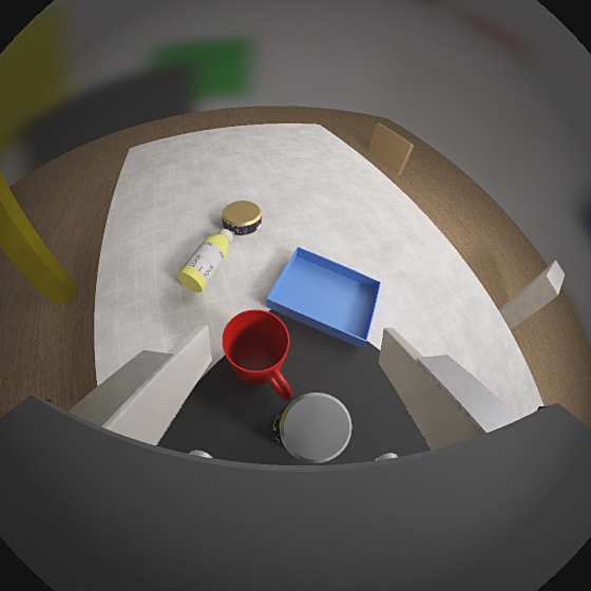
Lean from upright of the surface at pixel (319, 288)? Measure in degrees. 90°
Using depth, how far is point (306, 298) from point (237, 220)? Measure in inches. 8.2 inches
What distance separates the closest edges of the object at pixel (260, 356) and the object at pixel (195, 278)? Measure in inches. 4.3 inches
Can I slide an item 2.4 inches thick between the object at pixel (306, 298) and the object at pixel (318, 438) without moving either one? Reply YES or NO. YES
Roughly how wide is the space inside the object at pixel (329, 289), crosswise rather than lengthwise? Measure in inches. 4.9 inches
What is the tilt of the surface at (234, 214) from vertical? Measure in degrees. 90°
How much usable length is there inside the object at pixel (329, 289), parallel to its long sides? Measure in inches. 6.6 inches
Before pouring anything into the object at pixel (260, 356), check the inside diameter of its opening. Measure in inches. 2.9 inches
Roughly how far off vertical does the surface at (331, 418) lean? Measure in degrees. 90°
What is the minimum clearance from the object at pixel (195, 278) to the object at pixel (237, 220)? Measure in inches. 1.0 inches
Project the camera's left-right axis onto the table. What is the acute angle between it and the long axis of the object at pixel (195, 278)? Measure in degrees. 70°
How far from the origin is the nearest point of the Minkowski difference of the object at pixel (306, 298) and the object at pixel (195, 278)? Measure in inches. 4.1 inches
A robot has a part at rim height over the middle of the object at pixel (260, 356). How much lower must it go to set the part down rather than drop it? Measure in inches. 3.6 inches
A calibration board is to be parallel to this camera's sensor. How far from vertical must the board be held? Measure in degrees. 57°
